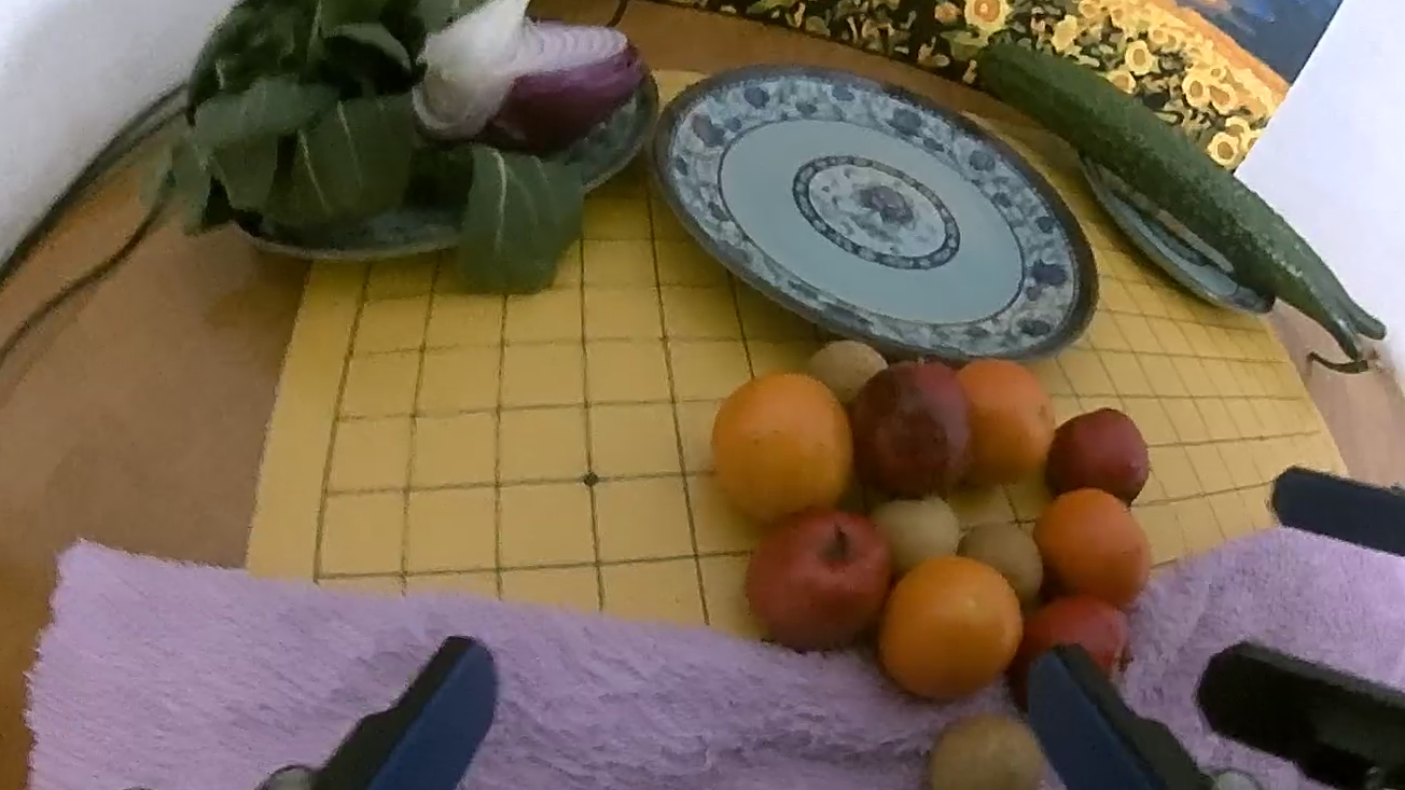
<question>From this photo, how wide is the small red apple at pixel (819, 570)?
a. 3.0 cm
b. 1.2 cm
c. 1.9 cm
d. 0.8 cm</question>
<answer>a</answer>
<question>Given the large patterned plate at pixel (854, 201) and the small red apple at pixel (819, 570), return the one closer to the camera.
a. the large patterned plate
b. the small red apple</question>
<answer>b</answer>
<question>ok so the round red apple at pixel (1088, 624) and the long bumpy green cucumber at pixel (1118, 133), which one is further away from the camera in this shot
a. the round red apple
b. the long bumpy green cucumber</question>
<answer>b</answer>
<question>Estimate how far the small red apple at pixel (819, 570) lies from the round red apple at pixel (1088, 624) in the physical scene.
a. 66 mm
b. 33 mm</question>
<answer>a</answer>
